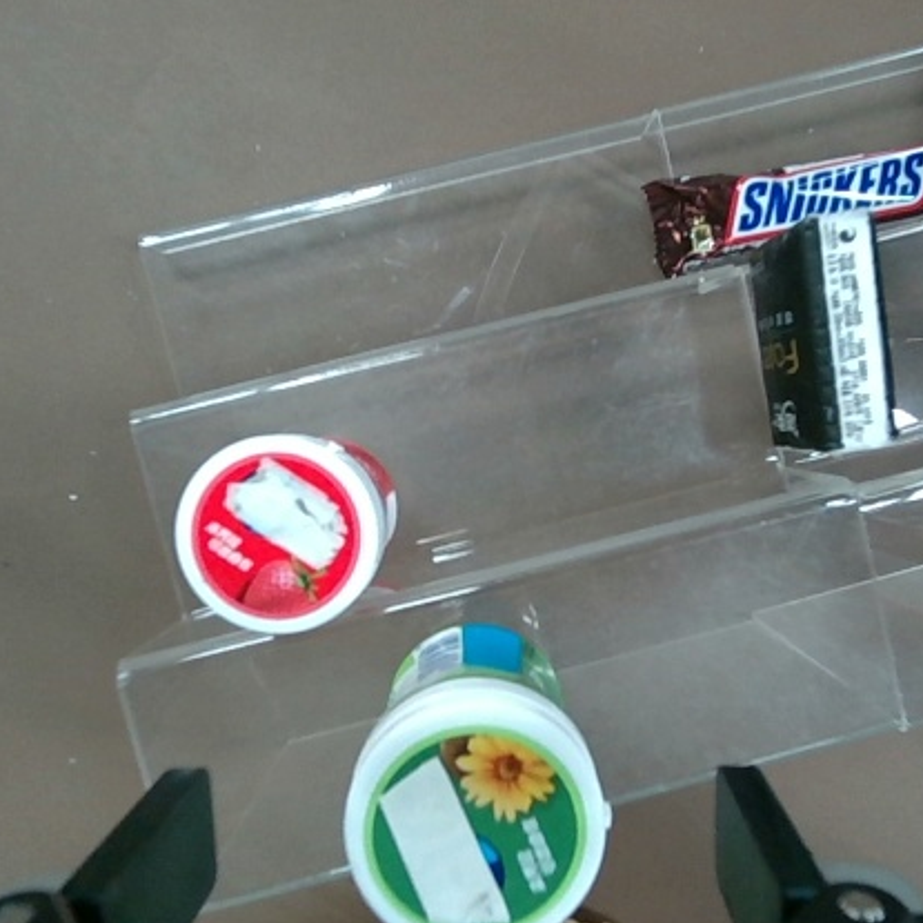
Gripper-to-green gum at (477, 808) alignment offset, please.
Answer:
Right by 0.0 inches, down by 0.6 inches.
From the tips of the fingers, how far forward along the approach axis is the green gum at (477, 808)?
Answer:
0.7 inches.
